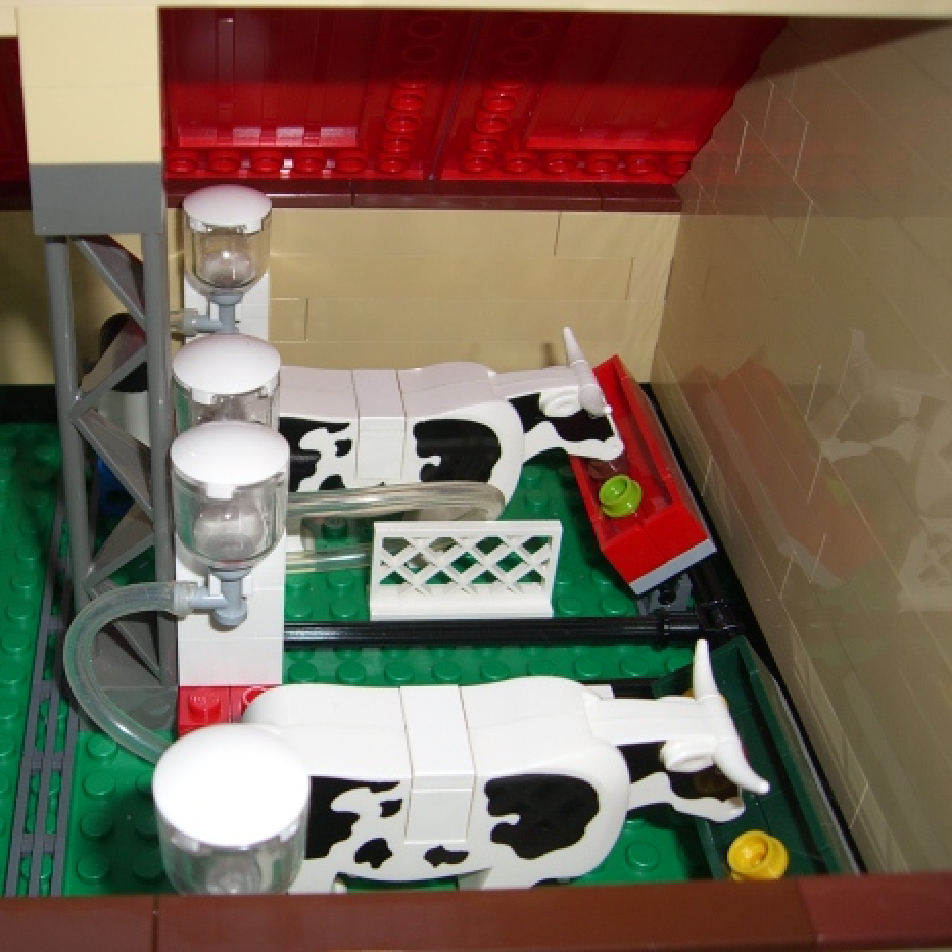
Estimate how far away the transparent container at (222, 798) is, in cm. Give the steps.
Opposite edges: (230, 724), (230, 894)
Actual size: about 1.8 cm
Apparent size = 894 - 724 = 170 px
Focal length: about 1430 px
Distance from the camera = focal length * actual size / apparent size = 1430 * 1.8 / 170 = 15.1 cm
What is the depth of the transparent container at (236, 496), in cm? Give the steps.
Opposite edges: (229, 420), (229, 571)
Actual size: about 2.1 cm
Apparent size = 571 - 420 = 151 px
Distance from the camera = focal length * actual size / apparent size = 1430 * 2.1 / 151 = 19.9 cm
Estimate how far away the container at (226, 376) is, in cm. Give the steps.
Opposite edges: (172, 382), (280, 382)
Actual size: about 1.6 cm
Apparent size = 280 - 172 = 108 px
Distance from the camera = focal length * actual size / apparent size = 1430 * 1.6 / 108 = 21.2 cm
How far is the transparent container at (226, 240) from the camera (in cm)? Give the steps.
Opposite edges: (225, 184), (225, 296)
Actual size: about 2.0 cm
Apparent size = 296 - 184 = 112 px
Distance from the camera = focal length * actual size / apparent size = 1430 * 2.0 / 112 = 25.5 cm
